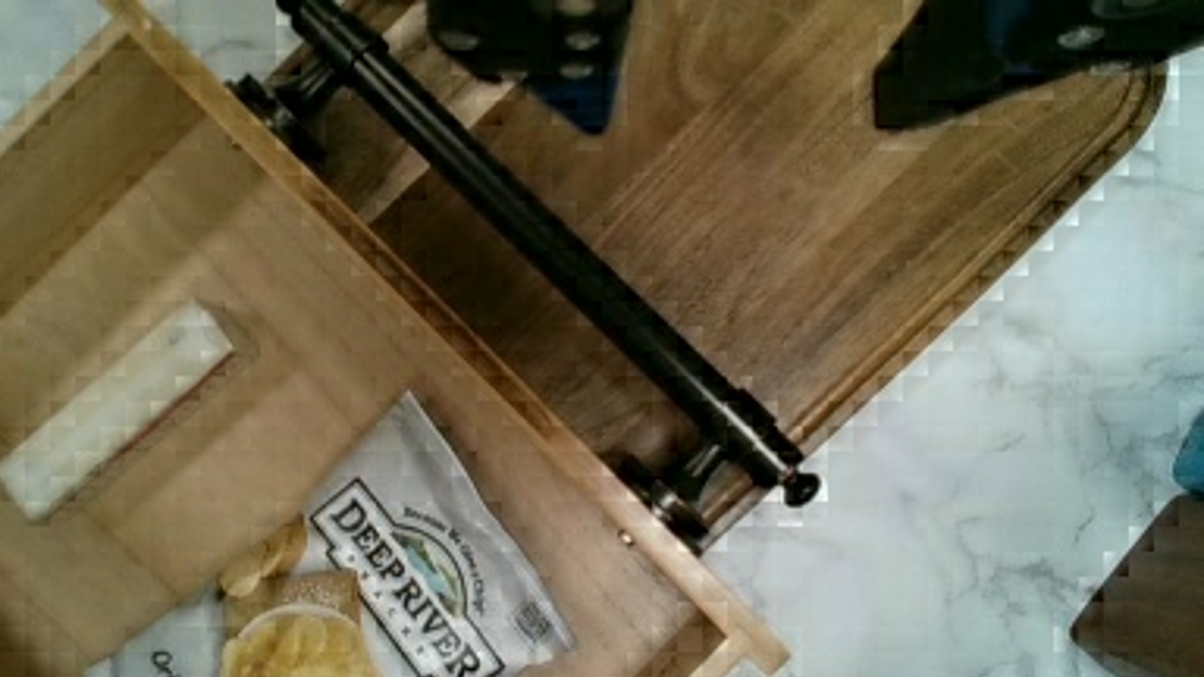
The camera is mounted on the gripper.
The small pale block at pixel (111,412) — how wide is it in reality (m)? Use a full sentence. The span of the small pale block at pixel (111,412) from edge to edge is 0.029 metres.
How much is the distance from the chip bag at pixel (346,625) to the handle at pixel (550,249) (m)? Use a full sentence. The actual distance between the chip bag at pixel (346,625) and the handle at pixel (550,249) is close to 0.176 metres.
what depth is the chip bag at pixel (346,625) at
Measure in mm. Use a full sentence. From the viewpoint of this photo, the chip bag at pixel (346,625) is 401 millimetres away.
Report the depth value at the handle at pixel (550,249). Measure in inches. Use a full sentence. The handle at pixel (550,249) sits 15.3 inches from the camera.
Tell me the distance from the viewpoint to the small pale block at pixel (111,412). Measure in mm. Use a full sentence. The z-distance from the camera to the small pale block at pixel (111,412) is 418 millimetres.
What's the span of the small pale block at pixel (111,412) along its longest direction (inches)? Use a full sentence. The real-world length of the small pale block at pixel (111,412) comes to approximately 4.5 inches.
